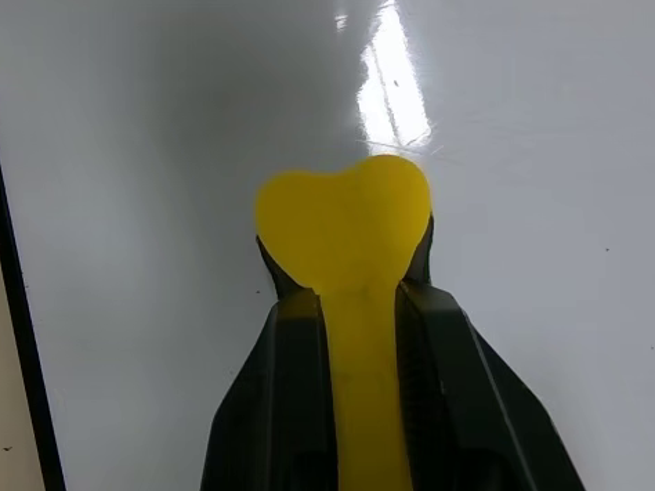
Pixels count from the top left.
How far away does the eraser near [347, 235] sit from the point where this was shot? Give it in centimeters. About 9.9 cm.
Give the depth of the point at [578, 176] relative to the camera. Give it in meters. Maybe 0.122 m.
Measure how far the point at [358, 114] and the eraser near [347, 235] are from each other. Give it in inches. The distance is about 1.4 in.
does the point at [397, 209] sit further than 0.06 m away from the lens Yes.
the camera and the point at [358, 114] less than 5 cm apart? No.
